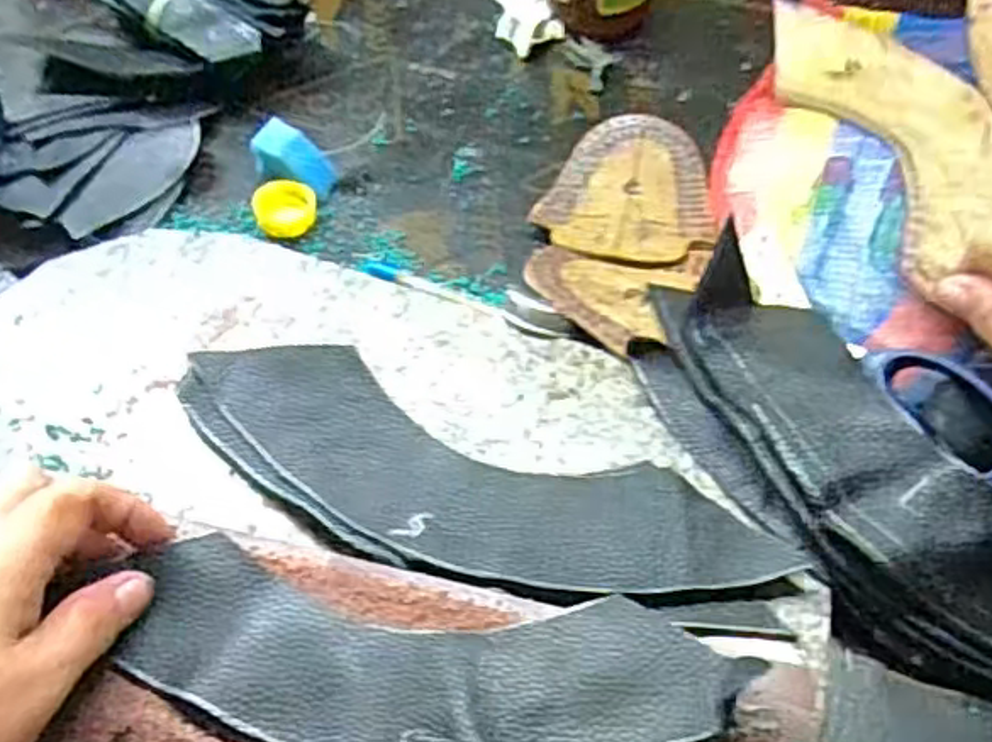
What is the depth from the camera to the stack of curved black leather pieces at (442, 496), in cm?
37.2
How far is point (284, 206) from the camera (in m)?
0.486
